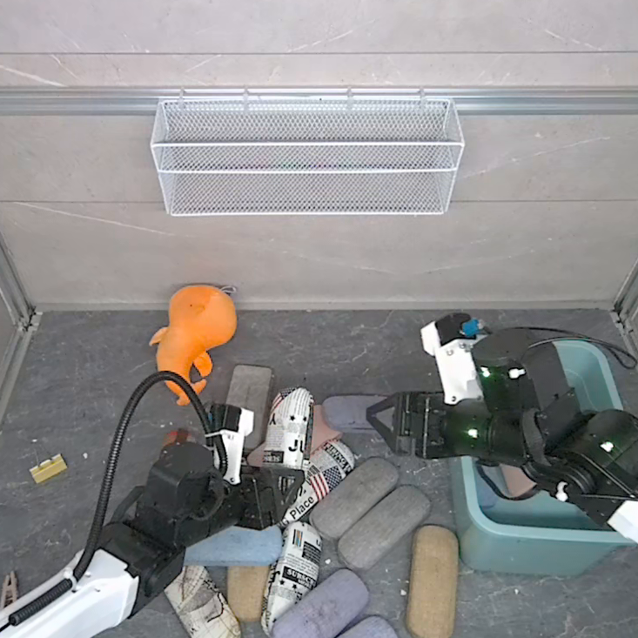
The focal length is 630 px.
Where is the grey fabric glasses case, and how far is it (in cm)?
(393, 519), 91.6 cm
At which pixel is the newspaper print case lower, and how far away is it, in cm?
(298, 569), 86.1 cm
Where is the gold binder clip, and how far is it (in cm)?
(45, 470), 98.8 cm
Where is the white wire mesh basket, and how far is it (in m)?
(211, 163), 0.901 m
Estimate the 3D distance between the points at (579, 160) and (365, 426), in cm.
55.7
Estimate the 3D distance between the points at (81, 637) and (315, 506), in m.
0.44
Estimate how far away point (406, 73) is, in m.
0.92
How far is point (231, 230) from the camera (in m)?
1.14
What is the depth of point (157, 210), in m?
0.95
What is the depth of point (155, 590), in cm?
62.0
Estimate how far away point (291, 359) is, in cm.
115.5
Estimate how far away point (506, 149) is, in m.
1.01
